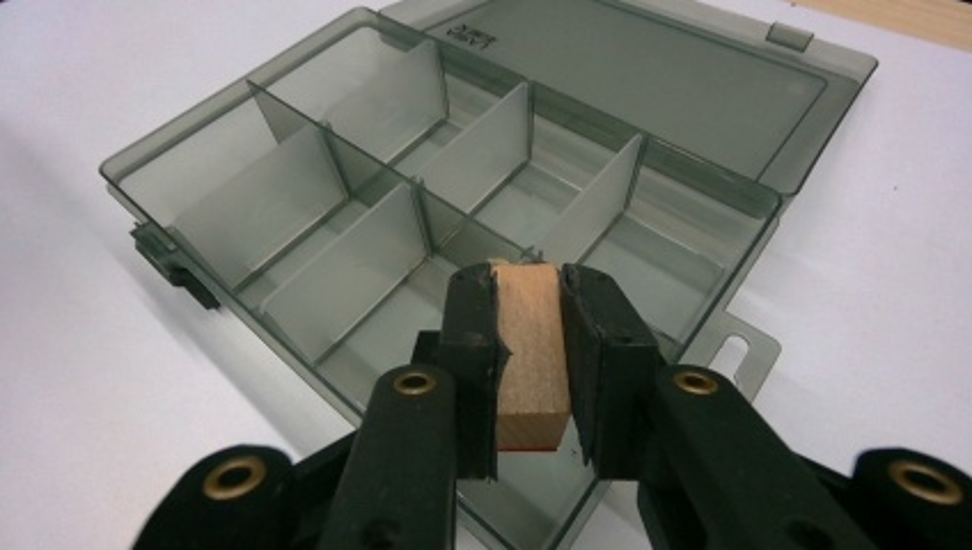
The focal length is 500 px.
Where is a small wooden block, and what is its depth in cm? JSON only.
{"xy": [535, 395], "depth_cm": 8.5}
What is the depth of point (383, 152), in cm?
21.8
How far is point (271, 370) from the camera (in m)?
0.17
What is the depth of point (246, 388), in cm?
17.1
